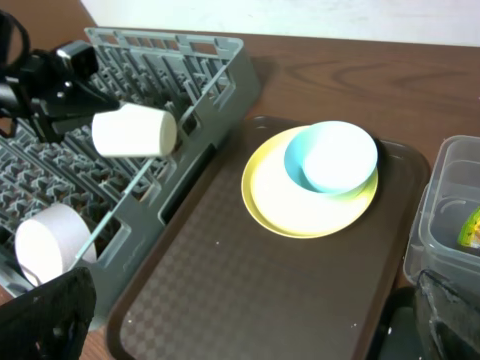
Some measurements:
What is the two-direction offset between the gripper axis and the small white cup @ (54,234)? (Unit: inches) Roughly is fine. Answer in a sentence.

To center the small white cup @ (54,234) on the tool axis, the gripper moves 10 in to the left and 6 in down.

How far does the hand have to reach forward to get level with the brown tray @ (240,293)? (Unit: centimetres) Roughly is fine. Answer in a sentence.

Along the gripper's pointing direction, the brown tray @ (240,293) lies ahead of the fingertips by 23 cm.

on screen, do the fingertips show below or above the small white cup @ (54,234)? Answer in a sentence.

The fingertips appear below the small white cup @ (54,234) in the photo.

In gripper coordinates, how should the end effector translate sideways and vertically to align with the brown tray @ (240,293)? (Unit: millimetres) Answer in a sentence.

To line the gripper up with the brown tray @ (240,293) in its own frame, it should move 13 mm to the left and 222 mm down.

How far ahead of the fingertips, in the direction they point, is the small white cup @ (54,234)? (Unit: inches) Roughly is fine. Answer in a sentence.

The axial distance from the jaws to the small white cup @ (54,234) is 10 in.

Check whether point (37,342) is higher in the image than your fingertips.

No.

